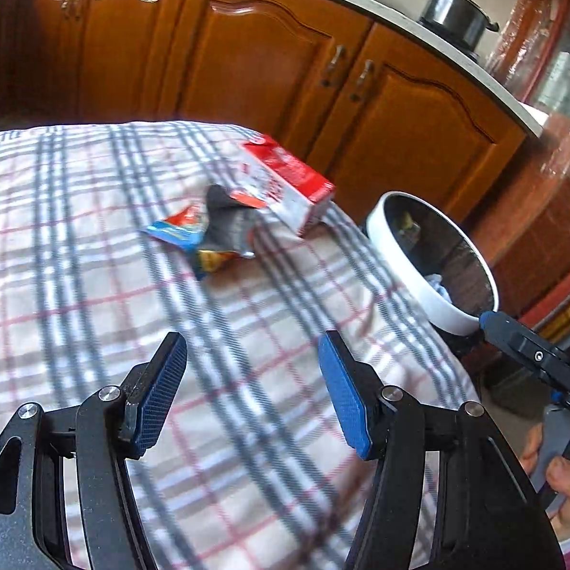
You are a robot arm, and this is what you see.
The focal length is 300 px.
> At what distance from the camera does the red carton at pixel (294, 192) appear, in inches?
8.7 inches
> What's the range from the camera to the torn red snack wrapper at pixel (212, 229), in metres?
0.193 metres
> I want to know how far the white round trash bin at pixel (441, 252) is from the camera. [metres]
0.378 metres
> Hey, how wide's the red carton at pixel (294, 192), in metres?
0.047 metres
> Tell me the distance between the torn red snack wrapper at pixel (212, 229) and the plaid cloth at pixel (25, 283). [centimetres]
12.9 centimetres
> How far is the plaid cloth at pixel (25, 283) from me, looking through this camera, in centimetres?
14.5 centimetres
